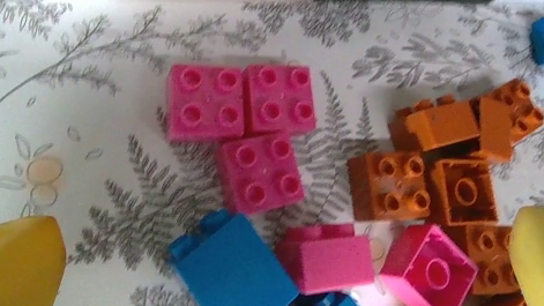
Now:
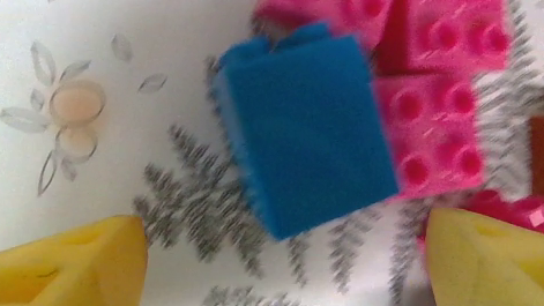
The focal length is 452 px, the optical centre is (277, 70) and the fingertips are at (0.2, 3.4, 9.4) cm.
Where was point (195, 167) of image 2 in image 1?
[123, 206]
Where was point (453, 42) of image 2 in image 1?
[276, 114]
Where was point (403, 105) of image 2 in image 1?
[243, 155]
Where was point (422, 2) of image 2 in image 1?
[257, 92]
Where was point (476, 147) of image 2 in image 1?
[296, 174]
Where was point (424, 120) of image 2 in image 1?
[258, 162]
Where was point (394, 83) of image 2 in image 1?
[237, 143]
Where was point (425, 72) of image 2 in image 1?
[261, 134]
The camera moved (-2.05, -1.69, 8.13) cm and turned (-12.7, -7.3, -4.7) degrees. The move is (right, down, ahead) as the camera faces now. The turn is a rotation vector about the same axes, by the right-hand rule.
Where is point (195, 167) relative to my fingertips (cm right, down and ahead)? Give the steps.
In image 1: (123, 206)
Lens distortion: small
With the camera's turn undone = (123, 206) rotated by (12.7, 7.3, 4.7) degrees = (184, 89)
Parallax in y = 89 - 167 = -78 px
Pixels from centre = 89 - 70 = 19 px
Depth = (focal length * move down - pixels from centre * move ahead) / parallax = (452 * (-1.69) - 19 * 8.13) / (-78) = (-763.88 - 154.47) / (-78) = -918.35 / (-78) = 11.8 cm
Right of the camera = (x - centre x) * depth / focal length = (195 - 277) * 11.8 / 452 = -2.1 cm
Down from the camera = (y - centre y) * depth / focal length = (167 - 70) * 11.8 / 452 = 2.5 cm
Offset = (right, down, depth) - fingertips = (-2.1, 2.5, 11.8) - (0.2, 3.4, 9.4) = (-2.3, -0.9, 2.4) cm
Between the fingers? no
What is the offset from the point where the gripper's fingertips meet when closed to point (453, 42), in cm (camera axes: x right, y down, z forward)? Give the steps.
In image 1: (276, 114)
Lens distortion: small
With the camera's turn undone = (276, 114) rotated by (12.7, 7.3, 4.7) degrees = (335, 15)
Parallax in x = 335 - 453 = -118 px
Pixels from centre = 335 - 277 = 58 px
Depth = (focal length * move right - pixels from centre * move ahead) / parallax = (452 * (-2.05) - 58 * 8.13) / (-118) = (-926.6 - 471.54) / (-118) = -1398.14 / (-118) = 11.8 cm
Right of the camera = (x - centre x) * depth / focal length = (453 - 277) * 11.8 / 452 = 4.6 cm
Down from the camera = (y - centre y) * depth / focal length = (42 - 70) * 11.8 / 452 = -0.7 cm
Offset = (right, down, depth) - fingertips = (4.6, -0.7, 11.8) - (0.2, 3.4, 9.4) = (4.4, -4.1, 2.4) cm
Between the fingers? no
